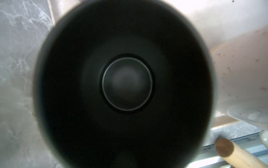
Tell me how far into the scene the surface at [224, 157] sits, measured from the camera. (Unit: millimetres) Number only.
125
So how much further back is the surface at [38, 40] than the surface at [138, 133], then? (Unit: millimetres) Number only.
49
I'd like the distance from the camera to the surface at [235, 11]. (Unit: millimetres) Number only.
136
How far away does the surface at [33, 153] sit from the point where this was shot? (Unit: millimetres) Number only.
141
Checking: how far is the surface at [36, 28] from my camera right now? (Unit: millimetres) Number only.
135
How far does the surface at [38, 39] lie from the point of view of this shot? (Unit: millimetres) Number only.
136
Between the surface at [36, 28] and the surface at [235, 11], what's the distance? (Unit: millimetres) Number only.
289
Next, the distance between the surface at [38, 40] and the surface at [38, 39]. (Unit: millimetres) Number only.
2
